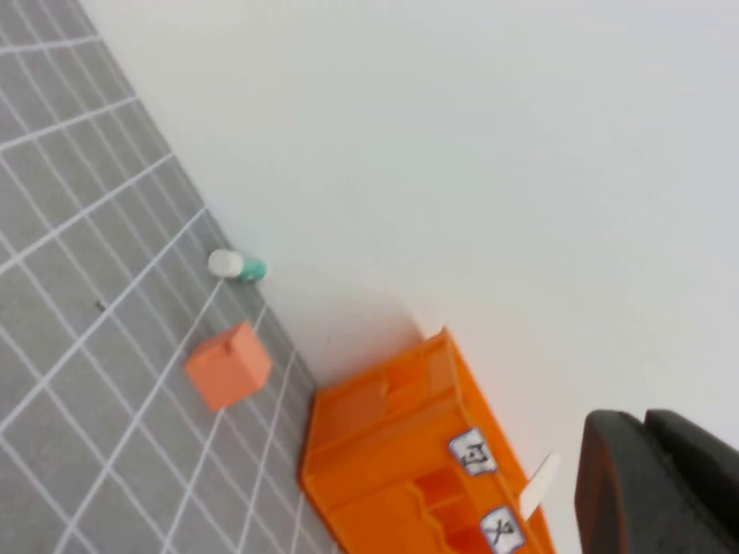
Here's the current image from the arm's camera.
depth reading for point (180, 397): 16 in
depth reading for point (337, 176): 22 in
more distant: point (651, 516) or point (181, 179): point (181, 179)
